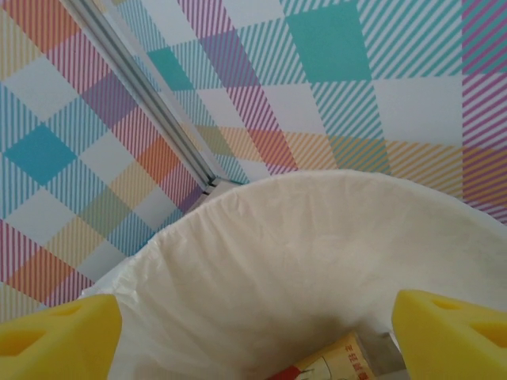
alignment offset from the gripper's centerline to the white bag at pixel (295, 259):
Right 39 millimeters / down 108 millimeters.
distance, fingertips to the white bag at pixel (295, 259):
196 millimeters.
